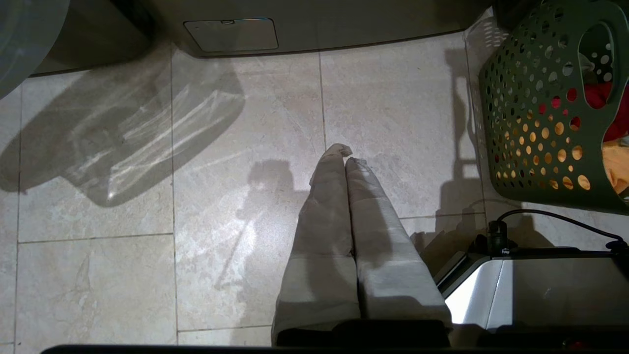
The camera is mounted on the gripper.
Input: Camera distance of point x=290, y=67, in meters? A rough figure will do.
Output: Roughly 0.71 m from the viewpoint.
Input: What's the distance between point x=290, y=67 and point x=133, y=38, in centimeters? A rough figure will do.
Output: Estimated: 32 cm.
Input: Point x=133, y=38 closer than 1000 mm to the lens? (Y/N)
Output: Y
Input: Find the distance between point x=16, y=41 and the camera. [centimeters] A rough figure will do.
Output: The depth is 35 cm.
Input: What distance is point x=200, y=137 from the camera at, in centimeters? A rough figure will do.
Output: 70 cm.
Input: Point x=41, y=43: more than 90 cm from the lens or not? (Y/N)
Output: N
